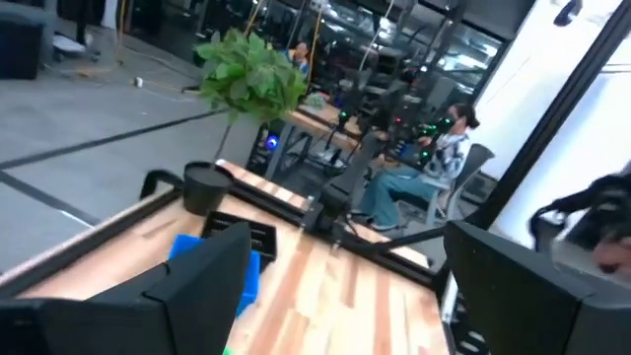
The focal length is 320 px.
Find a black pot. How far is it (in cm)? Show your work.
Location: (209, 180)
Opposite edges: (183, 188), (229, 188)
Span in the image = 229 - 183 = 46 px
True span ≈ 10.4 cm
Distance = focal length × true span / span in the image = 320 × 10.4 / 46 = 72.3 cm
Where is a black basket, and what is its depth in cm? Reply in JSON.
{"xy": [220, 221], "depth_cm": 71.7}
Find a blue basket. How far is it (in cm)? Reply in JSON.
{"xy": [182, 240], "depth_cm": 57.4}
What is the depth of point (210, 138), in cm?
333.1
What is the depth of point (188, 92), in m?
4.400
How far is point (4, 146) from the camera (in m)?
1.909
